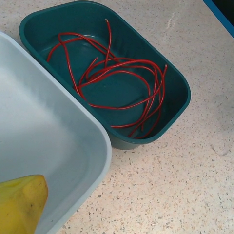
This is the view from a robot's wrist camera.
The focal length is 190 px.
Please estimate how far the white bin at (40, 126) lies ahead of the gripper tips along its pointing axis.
151 millimetres

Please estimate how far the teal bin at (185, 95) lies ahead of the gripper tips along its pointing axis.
214 millimetres

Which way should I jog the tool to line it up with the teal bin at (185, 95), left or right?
right

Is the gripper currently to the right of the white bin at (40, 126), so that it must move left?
yes

